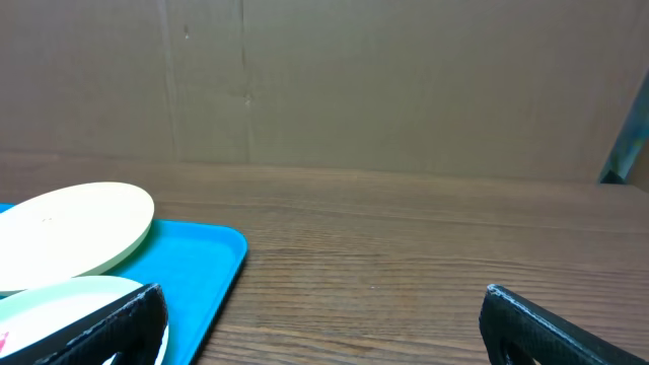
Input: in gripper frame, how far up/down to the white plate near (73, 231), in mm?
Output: 153 down
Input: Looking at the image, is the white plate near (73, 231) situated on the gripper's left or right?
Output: left
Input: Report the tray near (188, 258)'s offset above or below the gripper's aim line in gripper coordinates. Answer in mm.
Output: 165 down
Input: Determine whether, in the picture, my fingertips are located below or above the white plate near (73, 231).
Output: Below.
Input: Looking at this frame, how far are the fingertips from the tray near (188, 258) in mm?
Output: 325
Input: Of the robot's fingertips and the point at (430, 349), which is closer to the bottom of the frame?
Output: The point at (430, 349).
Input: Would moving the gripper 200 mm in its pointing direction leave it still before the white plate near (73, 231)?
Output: Yes.
